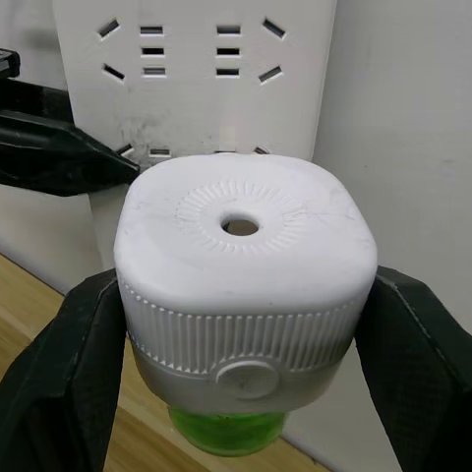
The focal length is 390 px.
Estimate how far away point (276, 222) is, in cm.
8.7
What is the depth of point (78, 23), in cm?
11.7
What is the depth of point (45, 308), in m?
0.390
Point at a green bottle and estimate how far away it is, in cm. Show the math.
Pixel: (223, 433)
Opposite edges: (178, 430), (278, 435)
Size in the image = √((278 - 178)² + (435 - 430)²) = 100 px
True size ≈ 2.9 cm
Distance = focal length · true size / size in the image = 390 · 2.9 / 100 = 11.3 cm
